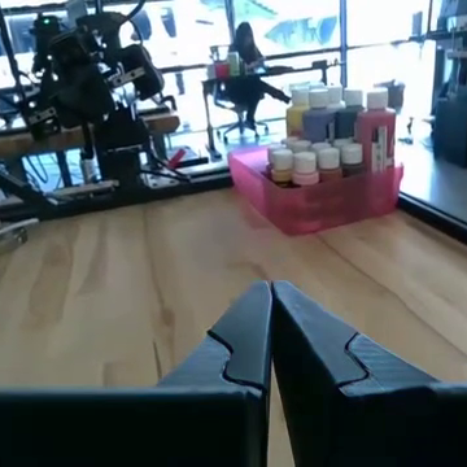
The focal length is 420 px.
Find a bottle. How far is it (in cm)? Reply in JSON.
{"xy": [376, 121], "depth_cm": 53.7}
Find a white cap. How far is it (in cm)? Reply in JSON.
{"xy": [327, 155], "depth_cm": 53.5}
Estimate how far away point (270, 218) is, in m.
0.60
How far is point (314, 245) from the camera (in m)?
0.52
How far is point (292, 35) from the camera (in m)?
4.29
